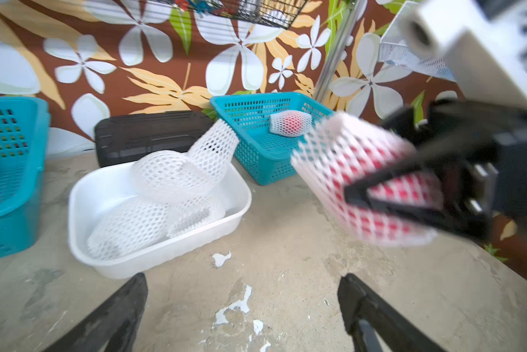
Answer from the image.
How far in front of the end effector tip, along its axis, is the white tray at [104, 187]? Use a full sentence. In the pointing direction, the distance still to close between the jaws and the white tray at [104, 187] is 21.0 cm.
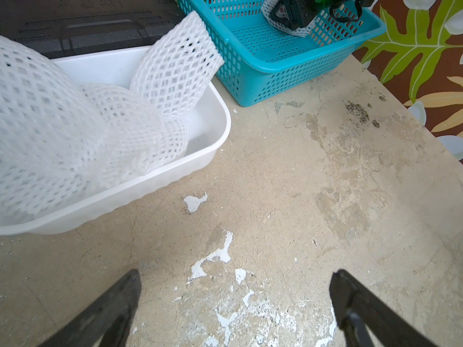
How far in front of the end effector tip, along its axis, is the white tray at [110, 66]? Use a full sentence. In the pointing direction, the distance still to close between the jaws and the white tray at [110, 66] is 19.9 cm.
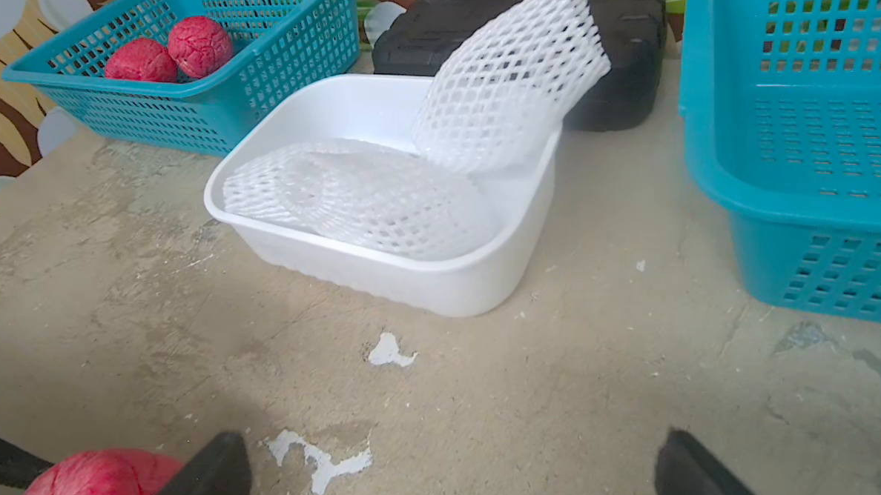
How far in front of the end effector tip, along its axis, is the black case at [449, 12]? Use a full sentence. In the pointing direction, the distance still to close between the jaws and the black case at [449, 12] is 42.4 cm.
